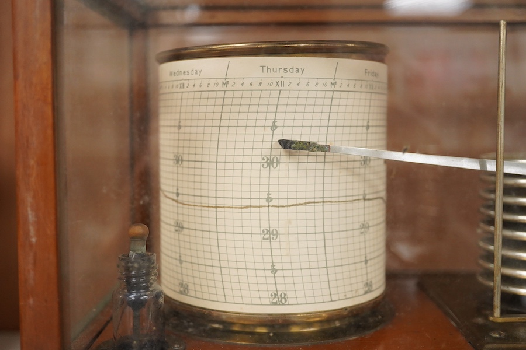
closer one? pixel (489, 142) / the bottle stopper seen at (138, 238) the bottle stopper seen at (138, 238)
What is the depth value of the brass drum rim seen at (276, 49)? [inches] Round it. about 13 in
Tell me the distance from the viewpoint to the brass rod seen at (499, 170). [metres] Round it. about 0.33 m
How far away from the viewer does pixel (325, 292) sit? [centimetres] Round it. about 34 cm
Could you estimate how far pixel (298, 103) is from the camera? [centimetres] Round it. about 33 cm
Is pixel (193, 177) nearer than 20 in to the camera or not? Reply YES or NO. YES
